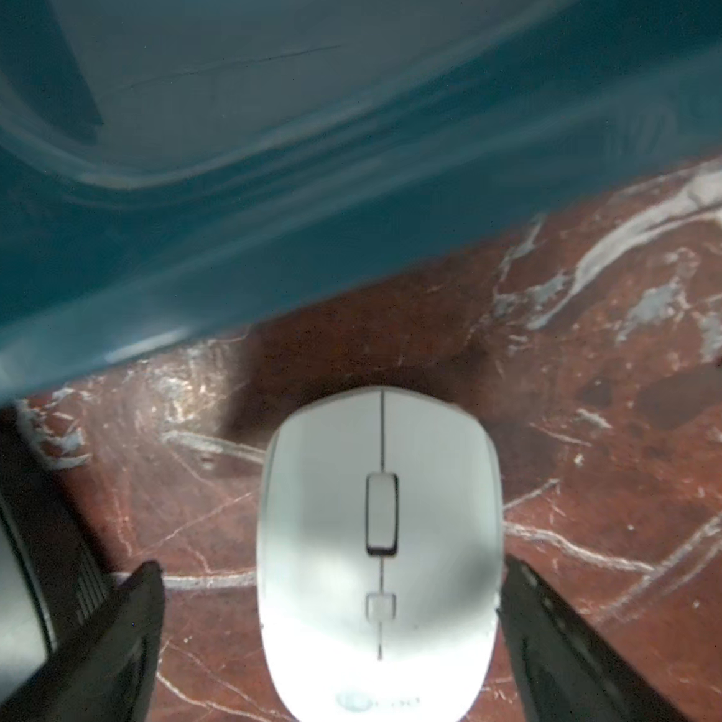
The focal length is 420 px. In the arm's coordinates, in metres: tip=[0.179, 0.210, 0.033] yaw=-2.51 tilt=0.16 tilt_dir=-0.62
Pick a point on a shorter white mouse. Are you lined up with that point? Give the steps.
Shorter white mouse: pixel (379, 558)
Spot straight below the gripper: (335, 584)
Error right in the image ≈ 0.010 m
Error up in the image ≈ 0.007 m
Image right, in the arm's axes = (cos(yaw), sin(yaw)) = (cos(-2.51), sin(-2.51)) = (-0.807, -0.590)
Image up, in the arm's axes = (-sin(yaw), cos(yaw)) = (0.590, -0.807)
Move = error right × image right + error up × image up = 0.010 × (-0.807, -0.590) + 0.007 × (0.590, -0.807) = (-0.004, -0.012) m
Target = tip + move = (0.179, 0.210) + (-0.004, -0.012) = (0.175, 0.198) m
Distance to move = √((-0.004)² + (-0.012)²) = 0.013 m
Lined up (within 0.02 m)? 0.013 < 0.02, so yes
